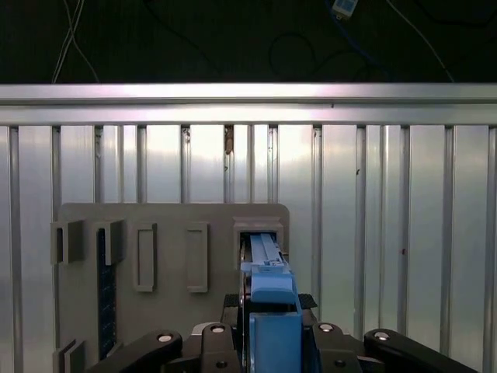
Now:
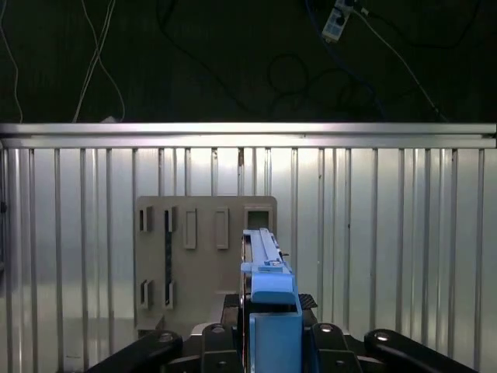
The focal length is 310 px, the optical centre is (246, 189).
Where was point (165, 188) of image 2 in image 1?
[105, 191]
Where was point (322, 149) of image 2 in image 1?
[362, 127]
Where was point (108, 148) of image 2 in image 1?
[12, 126]
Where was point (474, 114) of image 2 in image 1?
out of view
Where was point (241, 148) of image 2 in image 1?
[230, 126]
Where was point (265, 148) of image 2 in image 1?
[269, 124]
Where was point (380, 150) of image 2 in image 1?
[457, 128]
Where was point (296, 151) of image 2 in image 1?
[319, 130]
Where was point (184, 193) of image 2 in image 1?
[136, 200]
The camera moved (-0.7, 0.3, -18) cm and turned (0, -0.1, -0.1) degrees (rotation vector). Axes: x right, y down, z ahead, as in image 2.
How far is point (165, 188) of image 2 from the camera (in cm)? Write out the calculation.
In image 1: (105, 191)
Lens distortion: small
With the camera's turn undone = (105, 191) rotated by (0, 0.1, 0.1) degrees = (106, 191)
Parallax in x = 106 - 165 = -59 px
Pixels from centre = 106 - 246 = -140 px
Depth = (focal length × move right - pixels from centre × move ahead) / parallax = (310 × (-0.7) - (-140) × (-18)) / (-59) = (-217 - 2520) / (-59) = -2737 / (-59) = 46.4 cm
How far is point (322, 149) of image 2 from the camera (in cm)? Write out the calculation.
In image 1: (362, 127)
Lens distortion: small
With the camera's turn undone = (362, 127) rotated by (0, 0.1, 0.1) degrees = (363, 127)
Parallax in x = 363 - 322 = 41 px
Pixels from centre = 363 - 246 = 117 px
Depth = (focal length × move right - pixels from centre × move ahead) / parallax = (310 × (-0.7) - 117 × (-18)) / 41 = (-217 - (-2106)) / 41 = 1889 / 41 = 46.1 cm
